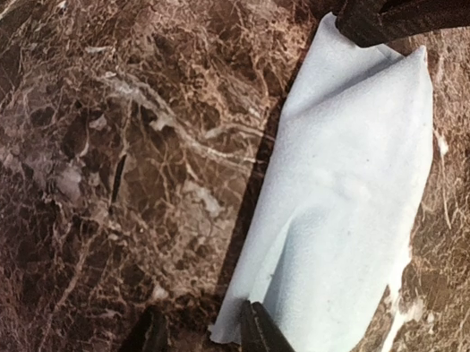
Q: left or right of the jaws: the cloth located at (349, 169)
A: Right
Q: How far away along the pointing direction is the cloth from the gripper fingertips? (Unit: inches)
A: ~1.1 inches
